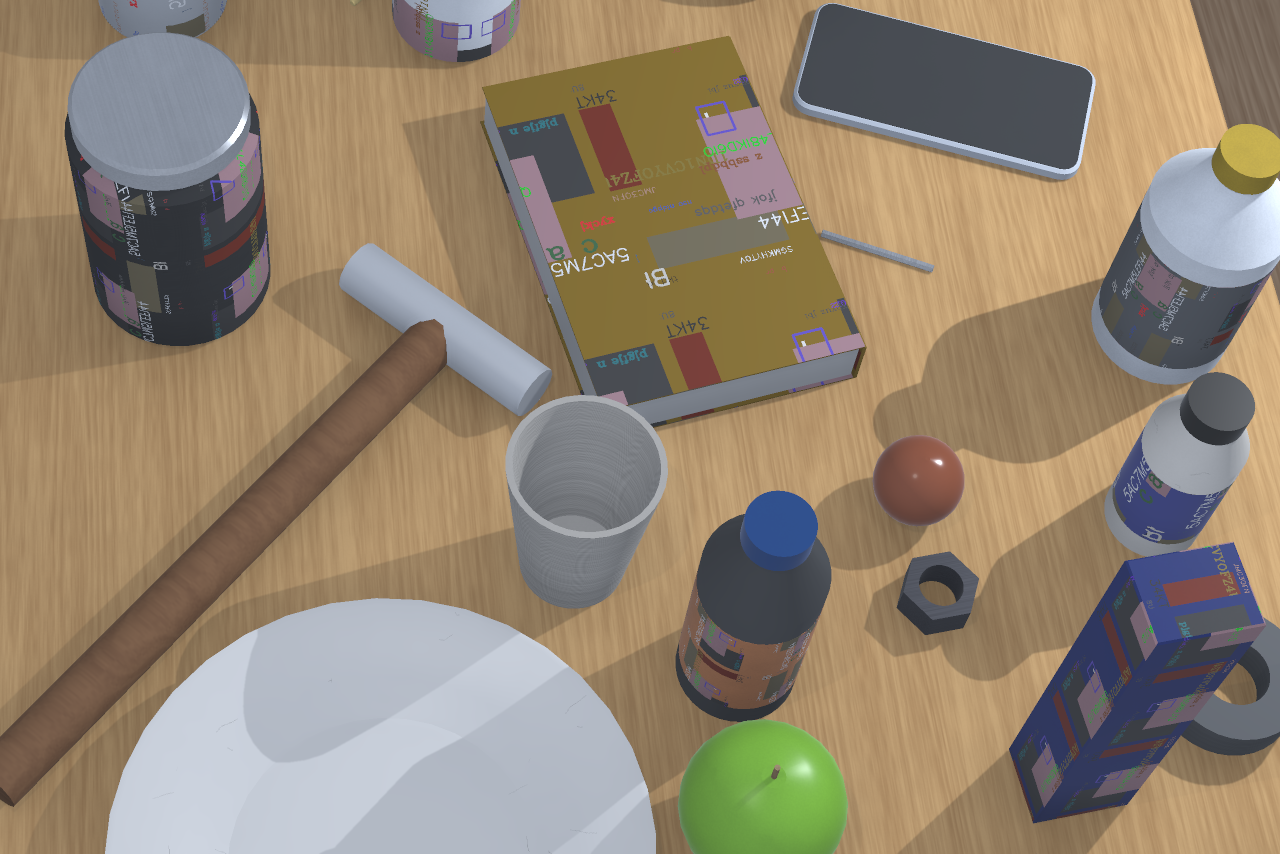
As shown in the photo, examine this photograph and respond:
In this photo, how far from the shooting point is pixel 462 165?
1.19 meters

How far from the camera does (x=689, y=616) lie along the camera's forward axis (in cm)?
101.1

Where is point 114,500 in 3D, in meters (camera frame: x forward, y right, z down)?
(1.075, -0.242, 0.034)

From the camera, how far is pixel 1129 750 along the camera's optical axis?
978mm

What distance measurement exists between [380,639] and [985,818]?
28.0cm

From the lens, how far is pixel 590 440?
3.416 ft

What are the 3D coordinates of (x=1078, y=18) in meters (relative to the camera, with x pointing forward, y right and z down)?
(1.273, 0.239, -0.222)

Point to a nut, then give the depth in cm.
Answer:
(946, 575), 108.7 cm

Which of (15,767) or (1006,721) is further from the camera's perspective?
(1006,721)

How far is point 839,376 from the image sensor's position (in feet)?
3.75

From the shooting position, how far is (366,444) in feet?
3.57

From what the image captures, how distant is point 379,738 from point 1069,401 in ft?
1.24

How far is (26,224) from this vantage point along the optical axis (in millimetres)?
1145

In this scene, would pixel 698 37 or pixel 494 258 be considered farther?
pixel 698 37

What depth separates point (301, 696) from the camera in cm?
102.6

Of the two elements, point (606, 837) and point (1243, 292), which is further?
point (1243, 292)

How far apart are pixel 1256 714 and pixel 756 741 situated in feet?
0.79

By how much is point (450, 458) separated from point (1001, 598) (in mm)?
267

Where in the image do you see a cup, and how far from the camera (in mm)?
[582,490], 1073 mm
